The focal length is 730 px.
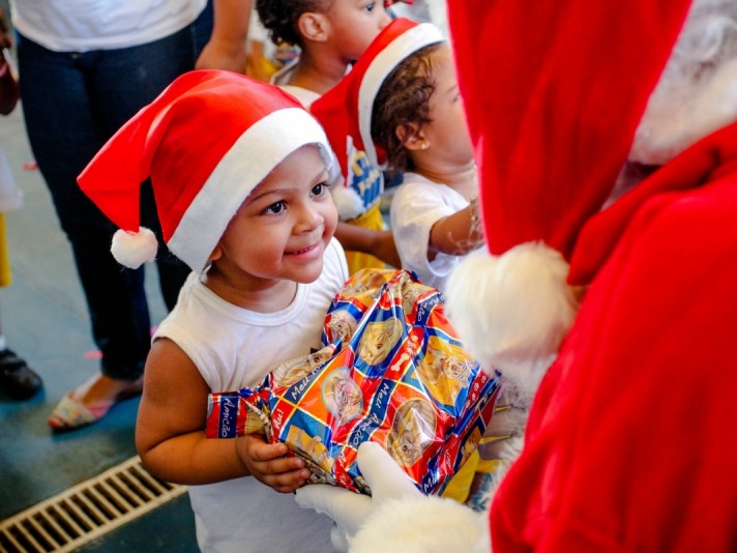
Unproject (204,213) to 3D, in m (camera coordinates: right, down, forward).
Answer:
(-0.21, -0.08, 0.94)

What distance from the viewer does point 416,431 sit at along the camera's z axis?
822 millimetres

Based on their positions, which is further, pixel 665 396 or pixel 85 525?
pixel 85 525

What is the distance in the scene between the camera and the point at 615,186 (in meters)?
0.46

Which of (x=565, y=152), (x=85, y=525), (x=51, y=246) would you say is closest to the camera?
(x=565, y=152)

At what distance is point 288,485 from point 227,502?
0.24 metres

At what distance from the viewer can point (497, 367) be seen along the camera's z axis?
1.65 feet

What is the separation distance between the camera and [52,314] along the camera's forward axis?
228 centimetres

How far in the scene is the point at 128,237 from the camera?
978 mm

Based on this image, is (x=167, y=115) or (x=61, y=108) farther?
(x=61, y=108)

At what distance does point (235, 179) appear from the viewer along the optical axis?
0.92 metres

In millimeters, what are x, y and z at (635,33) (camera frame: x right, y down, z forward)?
(143, -130, 390)

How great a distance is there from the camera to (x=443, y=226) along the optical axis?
1.21 metres

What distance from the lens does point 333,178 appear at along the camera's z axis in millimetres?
1390

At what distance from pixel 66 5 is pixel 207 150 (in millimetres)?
745

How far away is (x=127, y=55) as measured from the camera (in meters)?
1.47

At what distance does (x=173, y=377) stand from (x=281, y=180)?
0.29 meters

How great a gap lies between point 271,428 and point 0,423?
1.30 m

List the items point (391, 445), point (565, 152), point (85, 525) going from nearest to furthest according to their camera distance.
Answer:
point (565, 152) < point (391, 445) < point (85, 525)

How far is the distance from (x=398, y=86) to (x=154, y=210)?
0.63 m

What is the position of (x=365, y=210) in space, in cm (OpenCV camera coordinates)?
(-1, -14, 157)

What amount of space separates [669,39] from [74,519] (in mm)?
1592

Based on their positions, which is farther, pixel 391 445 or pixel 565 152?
pixel 391 445
